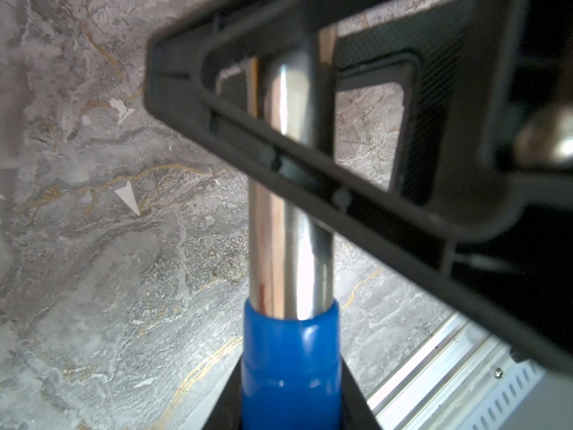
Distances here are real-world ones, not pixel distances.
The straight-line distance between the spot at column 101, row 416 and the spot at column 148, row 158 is 15.3 cm.
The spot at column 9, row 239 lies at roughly 13.4 cm from the camera.
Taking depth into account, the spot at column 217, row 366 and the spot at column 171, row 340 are 3.5 cm apart.
